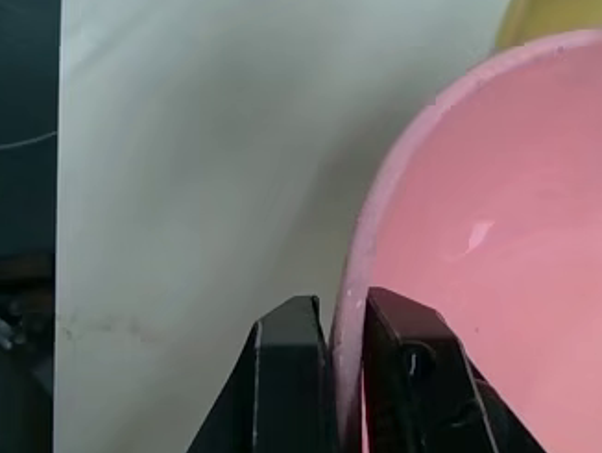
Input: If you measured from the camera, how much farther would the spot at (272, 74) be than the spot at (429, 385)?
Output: Approx. 25.3 centimeters.
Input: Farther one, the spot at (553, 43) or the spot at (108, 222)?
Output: The spot at (108, 222).
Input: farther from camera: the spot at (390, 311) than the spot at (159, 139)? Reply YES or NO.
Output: NO.
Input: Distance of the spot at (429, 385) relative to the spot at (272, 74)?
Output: Approx. 26.8 centimeters.
